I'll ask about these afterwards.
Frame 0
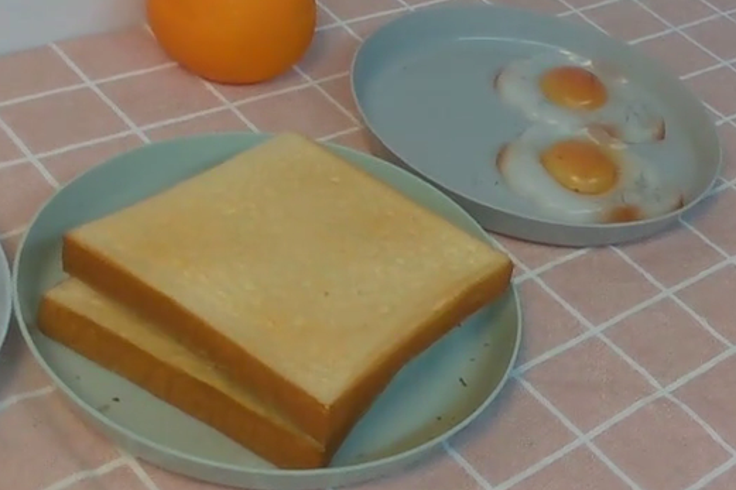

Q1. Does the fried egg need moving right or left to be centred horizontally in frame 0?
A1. Left.

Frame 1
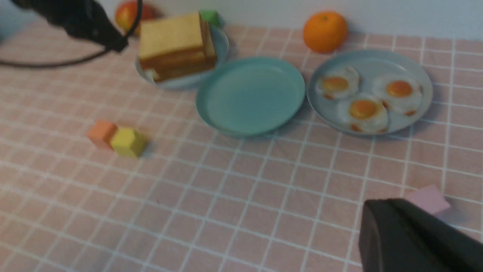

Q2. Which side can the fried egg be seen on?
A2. Right.

